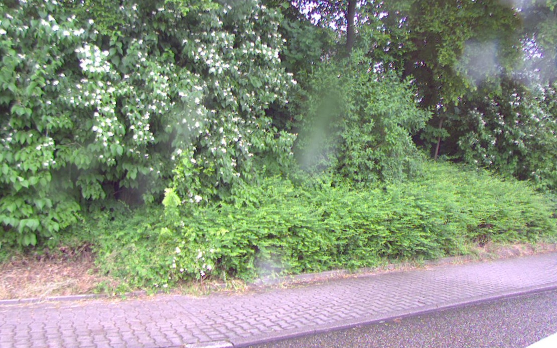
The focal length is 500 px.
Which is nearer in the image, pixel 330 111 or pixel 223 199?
pixel 223 199

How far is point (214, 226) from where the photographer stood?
6913 millimetres

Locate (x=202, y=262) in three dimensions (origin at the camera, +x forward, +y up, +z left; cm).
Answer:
(652, -113, 102)

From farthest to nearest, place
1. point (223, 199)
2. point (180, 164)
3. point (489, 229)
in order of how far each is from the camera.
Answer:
point (489, 229) → point (223, 199) → point (180, 164)

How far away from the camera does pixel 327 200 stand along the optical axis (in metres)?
7.96

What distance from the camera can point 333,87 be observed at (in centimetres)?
1053

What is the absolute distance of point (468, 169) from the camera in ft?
41.3

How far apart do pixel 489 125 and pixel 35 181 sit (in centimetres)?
1161

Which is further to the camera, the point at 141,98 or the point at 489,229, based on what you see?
the point at 489,229

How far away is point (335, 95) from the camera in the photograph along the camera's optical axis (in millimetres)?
9094

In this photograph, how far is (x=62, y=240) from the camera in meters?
6.63

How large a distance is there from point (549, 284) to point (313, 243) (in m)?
3.68

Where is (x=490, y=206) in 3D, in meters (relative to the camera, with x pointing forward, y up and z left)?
(10.65, -0.64, -4.28)

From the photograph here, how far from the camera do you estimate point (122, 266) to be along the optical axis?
6.43 m

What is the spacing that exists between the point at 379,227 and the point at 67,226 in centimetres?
494

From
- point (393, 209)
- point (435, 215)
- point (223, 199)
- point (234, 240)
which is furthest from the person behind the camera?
point (435, 215)

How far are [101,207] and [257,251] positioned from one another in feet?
8.80

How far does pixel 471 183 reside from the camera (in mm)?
11482

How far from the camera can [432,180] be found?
415 inches

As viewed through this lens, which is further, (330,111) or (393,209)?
(330,111)

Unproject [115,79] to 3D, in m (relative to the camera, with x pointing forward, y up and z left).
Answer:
(6.74, 1.26, 2.26)

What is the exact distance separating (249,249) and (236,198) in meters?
0.79

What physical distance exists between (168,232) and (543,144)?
11.0 metres
